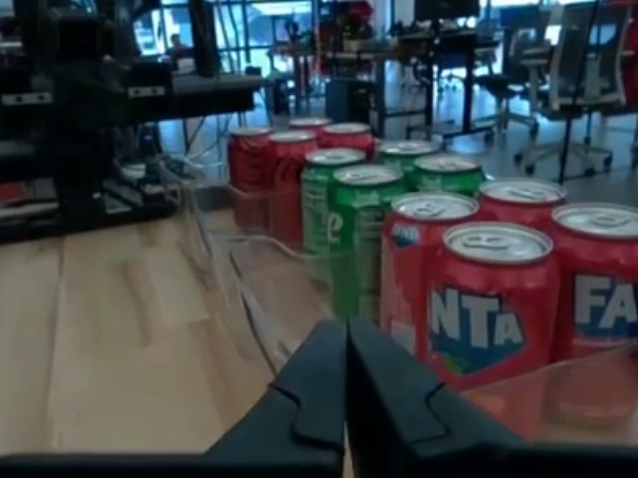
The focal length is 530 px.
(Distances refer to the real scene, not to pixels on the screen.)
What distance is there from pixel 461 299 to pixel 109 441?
0.769 feet

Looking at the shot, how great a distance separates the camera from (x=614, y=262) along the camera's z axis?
28.4 centimetres

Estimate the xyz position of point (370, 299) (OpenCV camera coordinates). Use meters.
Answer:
(0.039, 0.047, 0.415)

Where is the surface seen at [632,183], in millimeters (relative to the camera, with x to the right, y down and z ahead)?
(2062, -366, 3626)

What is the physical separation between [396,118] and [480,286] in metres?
5.056

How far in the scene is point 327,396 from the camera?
7.1 cm

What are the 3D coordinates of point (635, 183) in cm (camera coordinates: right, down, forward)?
(208.0, -36.5, 362.2)

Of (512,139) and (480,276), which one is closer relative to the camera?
(480,276)

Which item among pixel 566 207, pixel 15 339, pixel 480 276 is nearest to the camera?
pixel 480 276

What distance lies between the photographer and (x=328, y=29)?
4987mm

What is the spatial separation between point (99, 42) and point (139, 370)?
1.174 feet

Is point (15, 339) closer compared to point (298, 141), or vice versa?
point (15, 339)

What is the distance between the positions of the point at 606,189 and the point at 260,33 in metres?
3.196

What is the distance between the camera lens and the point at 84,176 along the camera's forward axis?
0.683 m

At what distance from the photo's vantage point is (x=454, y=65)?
4.591 metres

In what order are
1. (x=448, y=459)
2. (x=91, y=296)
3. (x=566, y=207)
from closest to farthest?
(x=448, y=459)
(x=566, y=207)
(x=91, y=296)

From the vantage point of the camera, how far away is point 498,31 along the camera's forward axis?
4.534m

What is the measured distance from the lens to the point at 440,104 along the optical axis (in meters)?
5.020

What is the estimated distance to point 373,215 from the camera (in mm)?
391

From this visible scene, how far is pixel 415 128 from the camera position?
4917mm

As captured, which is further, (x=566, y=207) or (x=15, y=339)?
(x=15, y=339)

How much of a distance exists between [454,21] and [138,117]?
166.07 inches

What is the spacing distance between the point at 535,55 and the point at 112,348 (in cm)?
408.9
